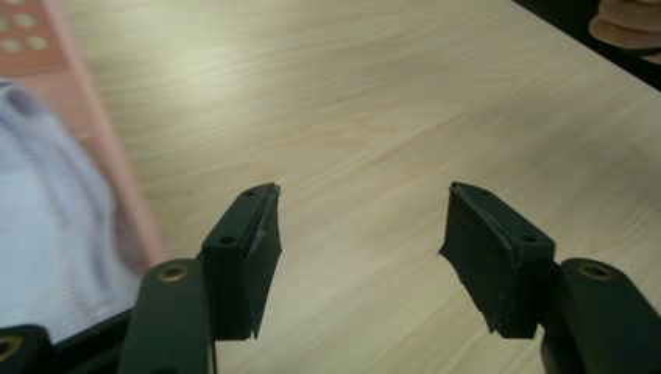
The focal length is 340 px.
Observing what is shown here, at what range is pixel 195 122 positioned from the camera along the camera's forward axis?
0.846 feet

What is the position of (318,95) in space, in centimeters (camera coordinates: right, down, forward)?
(-1.1, -8.2, 30.4)

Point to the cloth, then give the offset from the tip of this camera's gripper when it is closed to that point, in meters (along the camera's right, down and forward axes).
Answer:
(47,234), offset (-0.165, 0.018, 0.070)

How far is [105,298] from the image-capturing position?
17.0cm

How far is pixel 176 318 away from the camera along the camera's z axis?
0.053 m

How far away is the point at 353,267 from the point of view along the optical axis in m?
0.211

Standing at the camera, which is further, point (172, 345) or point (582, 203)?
point (582, 203)

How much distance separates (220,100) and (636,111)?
46.7cm

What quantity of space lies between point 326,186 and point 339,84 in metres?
0.122

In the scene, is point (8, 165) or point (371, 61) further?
point (371, 61)

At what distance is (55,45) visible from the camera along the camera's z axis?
0.813 feet

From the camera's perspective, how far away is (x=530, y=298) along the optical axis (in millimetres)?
72

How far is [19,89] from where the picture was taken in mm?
234

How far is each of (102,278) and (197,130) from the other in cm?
12.2

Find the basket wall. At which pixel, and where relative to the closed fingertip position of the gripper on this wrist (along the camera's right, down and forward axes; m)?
(117, 156), offset (-0.101, -0.021, 0.031)

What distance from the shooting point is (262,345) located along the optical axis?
0.175 metres

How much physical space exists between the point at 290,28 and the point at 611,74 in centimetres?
42.3

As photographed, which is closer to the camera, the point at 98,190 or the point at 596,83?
the point at 98,190

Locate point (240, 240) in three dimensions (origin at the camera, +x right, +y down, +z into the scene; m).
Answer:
(-0.018, 0.011, 0.069)
